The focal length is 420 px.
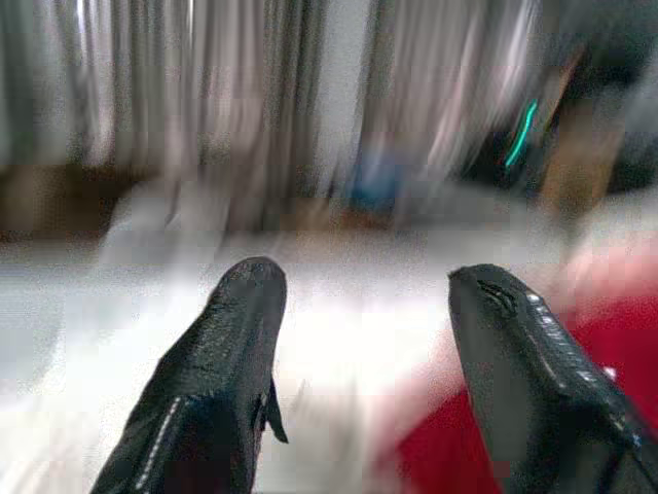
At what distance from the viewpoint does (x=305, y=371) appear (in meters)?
0.410

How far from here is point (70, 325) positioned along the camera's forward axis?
0.421 m

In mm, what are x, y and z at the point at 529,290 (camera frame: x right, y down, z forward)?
(37, 8, 82)

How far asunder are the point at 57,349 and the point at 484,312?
0.426 metres

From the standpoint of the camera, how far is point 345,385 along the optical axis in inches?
15.71

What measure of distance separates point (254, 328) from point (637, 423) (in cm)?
5.9

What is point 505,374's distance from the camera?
2.81 inches

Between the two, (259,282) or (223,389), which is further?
(259,282)

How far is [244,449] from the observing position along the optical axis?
2.65 inches

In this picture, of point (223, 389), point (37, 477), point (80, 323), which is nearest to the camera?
point (223, 389)

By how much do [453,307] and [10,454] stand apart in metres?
0.318

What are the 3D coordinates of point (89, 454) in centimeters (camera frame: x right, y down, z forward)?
(-16.6, 13.6, 27.7)

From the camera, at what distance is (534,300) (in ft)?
0.257

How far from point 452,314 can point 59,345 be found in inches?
16.38

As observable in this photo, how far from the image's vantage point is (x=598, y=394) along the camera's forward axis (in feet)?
0.198

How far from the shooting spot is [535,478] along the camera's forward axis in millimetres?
67

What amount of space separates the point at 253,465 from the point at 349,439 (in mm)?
286

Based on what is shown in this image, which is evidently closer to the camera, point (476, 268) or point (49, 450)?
point (476, 268)

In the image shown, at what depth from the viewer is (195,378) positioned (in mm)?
60

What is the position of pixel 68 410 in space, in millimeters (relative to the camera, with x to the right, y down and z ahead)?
(-200, 118, 307)

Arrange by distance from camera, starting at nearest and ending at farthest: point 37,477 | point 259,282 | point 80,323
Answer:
point 259,282
point 37,477
point 80,323

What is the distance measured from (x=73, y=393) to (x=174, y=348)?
331mm
